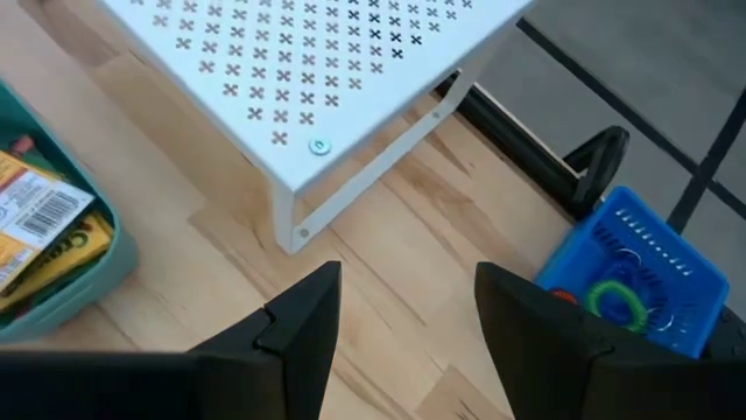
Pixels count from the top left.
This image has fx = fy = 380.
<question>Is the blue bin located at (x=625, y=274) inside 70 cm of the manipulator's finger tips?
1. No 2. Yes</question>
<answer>2.</answer>
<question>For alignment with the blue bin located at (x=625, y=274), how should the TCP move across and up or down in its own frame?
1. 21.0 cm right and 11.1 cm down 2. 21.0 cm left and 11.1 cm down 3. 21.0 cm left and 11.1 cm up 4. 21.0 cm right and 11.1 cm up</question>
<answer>1.</answer>
